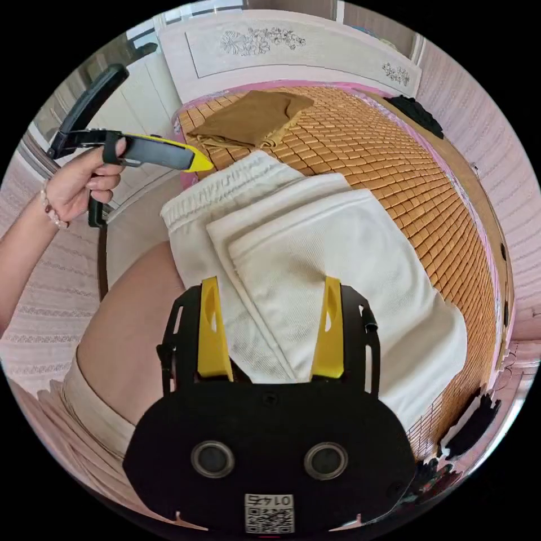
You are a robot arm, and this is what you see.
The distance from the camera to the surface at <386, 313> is 14.8 centimeters.
